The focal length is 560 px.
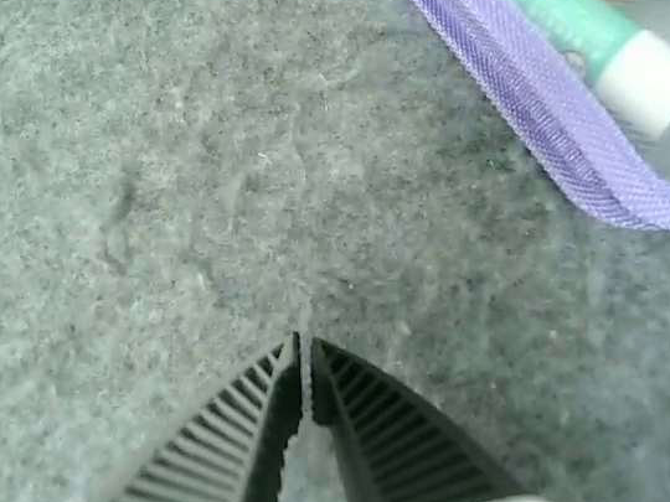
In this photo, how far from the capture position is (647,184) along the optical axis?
129mm

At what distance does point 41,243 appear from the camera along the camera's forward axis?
179mm

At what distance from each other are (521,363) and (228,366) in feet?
0.263

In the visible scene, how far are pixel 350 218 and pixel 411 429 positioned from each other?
78mm

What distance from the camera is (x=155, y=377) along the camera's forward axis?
0.528 feet

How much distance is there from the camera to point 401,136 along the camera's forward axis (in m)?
0.170

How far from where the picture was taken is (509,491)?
8.3cm

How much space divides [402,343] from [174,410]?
0.067 metres

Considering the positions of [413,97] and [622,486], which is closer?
[622,486]

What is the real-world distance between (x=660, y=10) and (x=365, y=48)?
0.089 metres

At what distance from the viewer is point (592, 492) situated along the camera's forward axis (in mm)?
136

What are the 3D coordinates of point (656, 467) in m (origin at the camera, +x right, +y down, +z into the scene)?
(0.079, 0.053, 0.135)

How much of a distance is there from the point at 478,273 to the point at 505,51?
58mm

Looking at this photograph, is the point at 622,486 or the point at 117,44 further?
the point at 117,44

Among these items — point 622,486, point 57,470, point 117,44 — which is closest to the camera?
point 622,486

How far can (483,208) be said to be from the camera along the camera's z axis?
160mm

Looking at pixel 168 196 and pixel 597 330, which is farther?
pixel 168 196

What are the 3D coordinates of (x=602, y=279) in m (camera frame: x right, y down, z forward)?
(0.072, 0.008, 0.150)

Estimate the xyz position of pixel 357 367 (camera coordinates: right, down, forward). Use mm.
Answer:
(5, 26, 123)

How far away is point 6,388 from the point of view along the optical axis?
167 mm

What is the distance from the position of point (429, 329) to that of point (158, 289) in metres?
0.081

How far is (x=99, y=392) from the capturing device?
162 millimetres

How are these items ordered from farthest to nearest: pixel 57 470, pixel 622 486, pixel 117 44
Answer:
pixel 117 44 > pixel 57 470 > pixel 622 486
